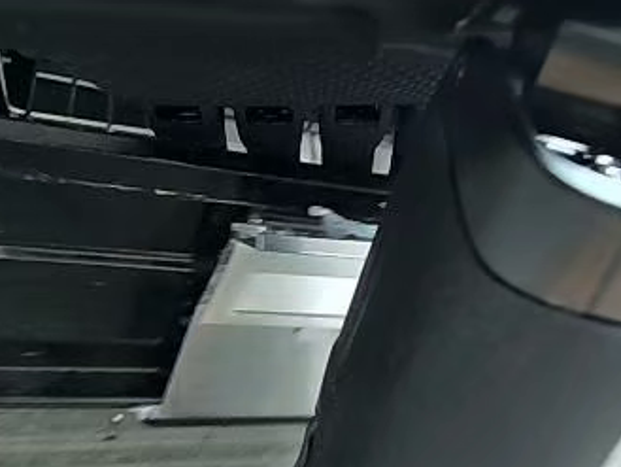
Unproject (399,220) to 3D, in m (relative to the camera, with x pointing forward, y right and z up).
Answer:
(0.070, 0.011, 0.002)

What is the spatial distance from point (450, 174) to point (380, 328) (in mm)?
23

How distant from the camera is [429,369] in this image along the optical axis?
0.236 ft

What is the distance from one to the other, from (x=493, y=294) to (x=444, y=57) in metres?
0.027

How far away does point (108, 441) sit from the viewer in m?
0.641

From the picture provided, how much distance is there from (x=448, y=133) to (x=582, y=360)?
29 millimetres

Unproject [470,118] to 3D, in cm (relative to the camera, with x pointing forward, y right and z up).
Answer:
(6.2, 1.8, 1.3)

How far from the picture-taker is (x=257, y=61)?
65 millimetres

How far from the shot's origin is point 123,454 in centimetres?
64.0

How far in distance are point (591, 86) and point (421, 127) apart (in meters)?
0.019

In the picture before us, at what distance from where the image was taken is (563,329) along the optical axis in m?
0.062

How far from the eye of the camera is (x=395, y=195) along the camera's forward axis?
7.2 centimetres

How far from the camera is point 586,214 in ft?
0.184

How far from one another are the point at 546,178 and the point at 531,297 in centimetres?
1.3

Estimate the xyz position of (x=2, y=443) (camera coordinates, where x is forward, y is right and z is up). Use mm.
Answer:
(606, -321, -218)

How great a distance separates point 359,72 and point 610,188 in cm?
3.1

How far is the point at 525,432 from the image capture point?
7.1 cm

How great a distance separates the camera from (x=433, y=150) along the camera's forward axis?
65mm
